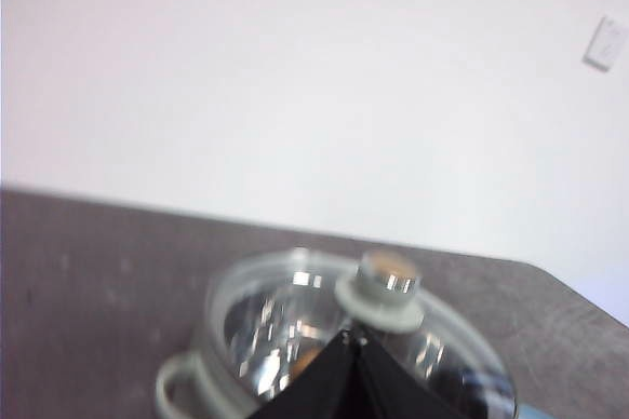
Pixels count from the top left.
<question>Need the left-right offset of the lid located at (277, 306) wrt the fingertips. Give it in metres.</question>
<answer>0.063 metres to the left</answer>
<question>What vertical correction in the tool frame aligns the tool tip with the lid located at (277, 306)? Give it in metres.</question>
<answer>0.119 metres down</answer>
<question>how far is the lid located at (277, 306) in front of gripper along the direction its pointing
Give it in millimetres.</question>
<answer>245 millimetres</answer>
